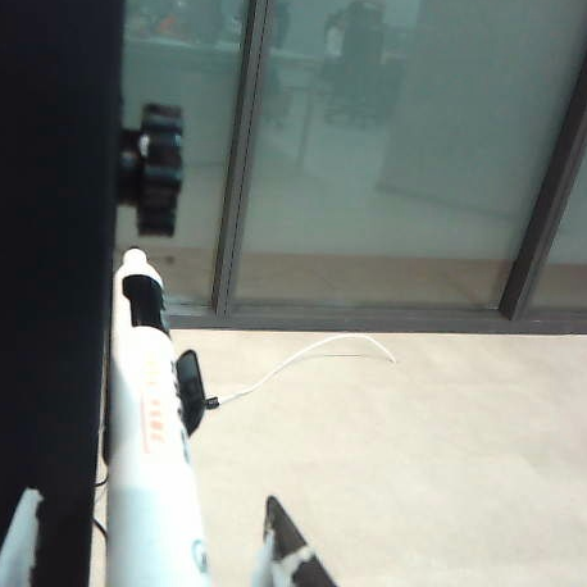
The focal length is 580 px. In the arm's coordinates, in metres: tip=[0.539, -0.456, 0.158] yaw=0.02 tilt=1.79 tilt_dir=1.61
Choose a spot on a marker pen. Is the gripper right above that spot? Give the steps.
Marker pen: pixel (154, 446)
Going straight down, the gripper lands at: (154, 504)
Gap right in the image ≈ -0.002 m
Gap up in the image ≈ 0.006 m
Image right, in the arm's axes = (cos(yaw), sin(yaw)) = (cos(0.02), sin(0.02)) = (1.000, 0.020)
Image up, in the arm's axes = (-sin(yaw), cos(yaw)) = (-0.020, 1.000)
Move = gap right × image right + gap up × image up = -0.002 × (1.000, 0.020) + 0.006 × (-0.020, 1.000) = (-0.002, 0.006) m
New position = tip + move = (0.539, -0.456) + (-0.002, 0.006) = (0.537, -0.450) m
Distance to move = √((-0.002)² + 0.006²) = 0.006 m
Lined up (within 0.02 m)? 0.006 < 0.02, so yes
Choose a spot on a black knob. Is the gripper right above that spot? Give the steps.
Black knob: pixel (149, 169)
Going straight down, the gripper lands at: (154, 504)
Gap right in the image ≈ -0.008 m
Gap up in the image ≈ 0.014 m
Image right, in the arm's axes = (cos(yaw), sin(yaw)) = (cos(0.02), sin(0.02)) = (1.000, 0.020)
Image up, in the arm's axes = (-sin(yaw), cos(yaw)) = (-0.020, 1.000)
Move = gap right × image right + gap up × image up = -0.008 × (1.000, 0.020) + 0.014 × (-0.020, 1.000) = (-0.008, 0.014) m
New position = tip + move = (0.539, -0.456) + (-0.008, 0.014) = (0.531, -0.442) m
Distance to move = √((-0.008)² + 0.014²) = 0.016 m
Lined up (within 0.02 m)? 0.016 < 0.02, so yes
